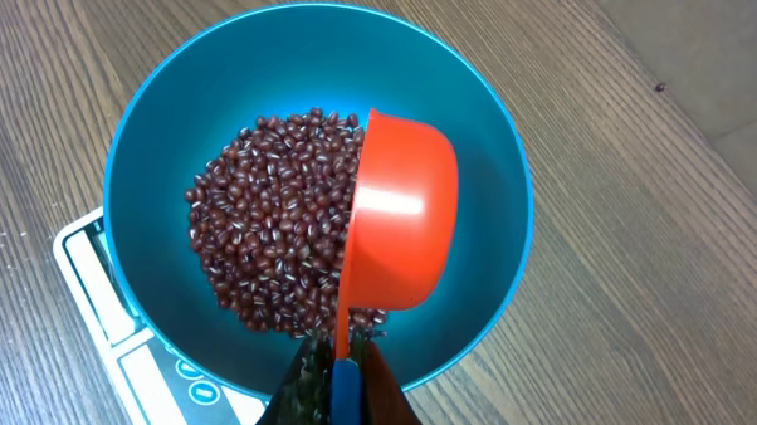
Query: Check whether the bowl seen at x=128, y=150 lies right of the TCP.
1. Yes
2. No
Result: 2
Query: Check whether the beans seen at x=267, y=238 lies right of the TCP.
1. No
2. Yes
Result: 1
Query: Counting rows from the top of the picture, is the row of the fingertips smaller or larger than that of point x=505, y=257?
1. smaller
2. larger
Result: 2
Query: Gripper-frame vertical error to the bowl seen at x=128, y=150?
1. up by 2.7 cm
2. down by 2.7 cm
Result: 1
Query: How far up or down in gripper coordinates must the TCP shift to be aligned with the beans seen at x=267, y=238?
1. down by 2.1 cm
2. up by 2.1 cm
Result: 1
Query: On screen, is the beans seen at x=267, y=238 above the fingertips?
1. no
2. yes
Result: 2
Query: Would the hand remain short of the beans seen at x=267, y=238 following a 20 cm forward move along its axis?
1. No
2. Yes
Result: 1
